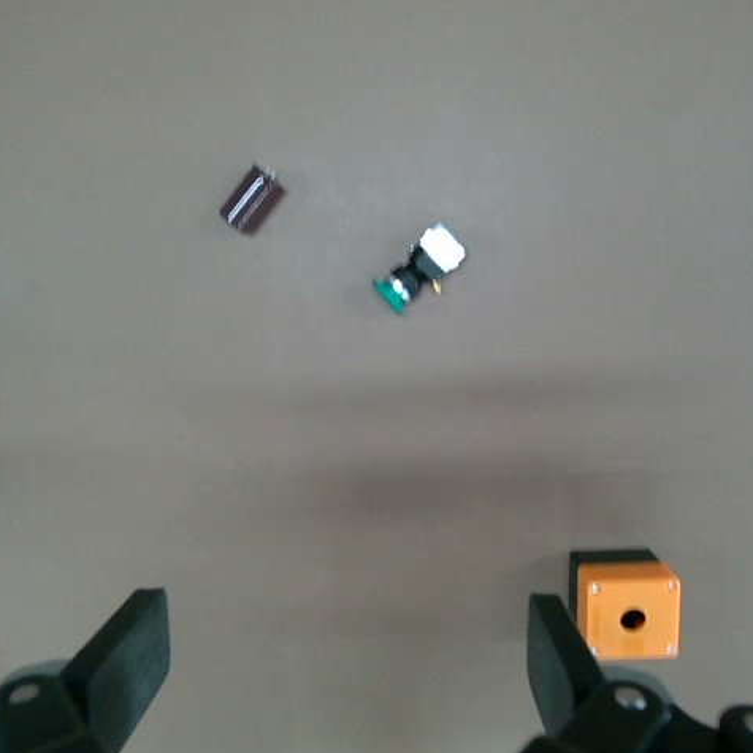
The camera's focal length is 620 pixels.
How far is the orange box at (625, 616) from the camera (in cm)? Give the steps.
Actual span ≈ 9.4 cm
Opposite edges: (625, 550), (625, 660)
Span in pixels = 660 − 550 = 110 px
Distance = focal length × actual span ÷ span in pixels = 620 × 9.4 ÷ 110 = 53.0 cm
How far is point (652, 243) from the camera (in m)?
0.523
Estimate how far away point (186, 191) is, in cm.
52.7
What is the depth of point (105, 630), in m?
0.128
